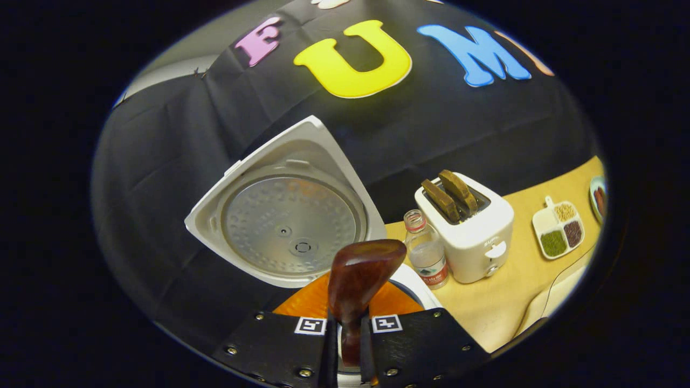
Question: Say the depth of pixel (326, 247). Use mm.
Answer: approximately 213 mm

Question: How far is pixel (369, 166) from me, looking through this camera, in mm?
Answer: approximately 500 mm

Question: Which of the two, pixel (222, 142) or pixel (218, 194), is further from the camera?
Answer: pixel (222, 142)

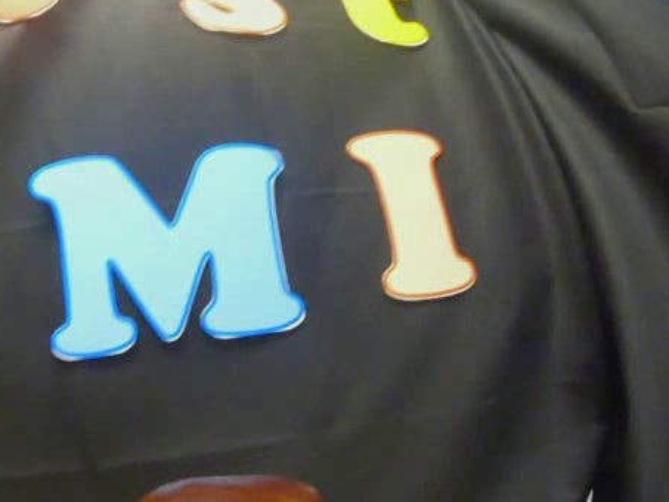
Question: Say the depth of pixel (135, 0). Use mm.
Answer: approximately 674 mm

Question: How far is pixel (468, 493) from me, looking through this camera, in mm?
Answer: approximately 729 mm

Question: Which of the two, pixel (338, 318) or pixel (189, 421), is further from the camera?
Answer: pixel (338, 318)

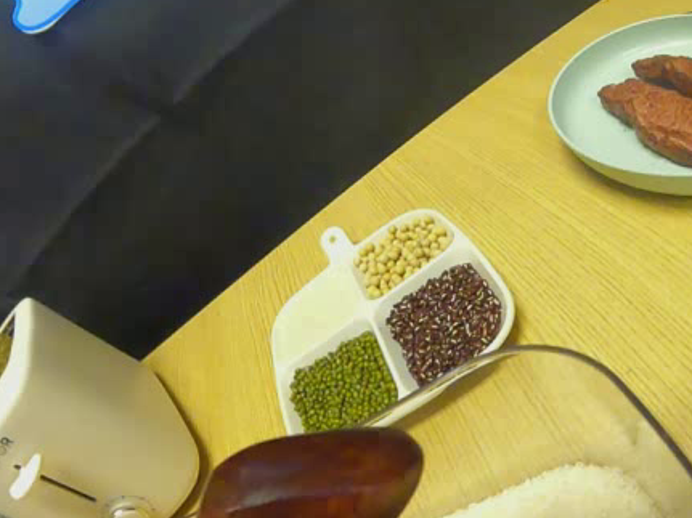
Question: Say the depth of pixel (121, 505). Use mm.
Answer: approximately 268 mm

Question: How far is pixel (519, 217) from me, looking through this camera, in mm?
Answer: approximately 341 mm

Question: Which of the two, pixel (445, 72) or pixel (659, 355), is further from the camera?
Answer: pixel (445, 72)

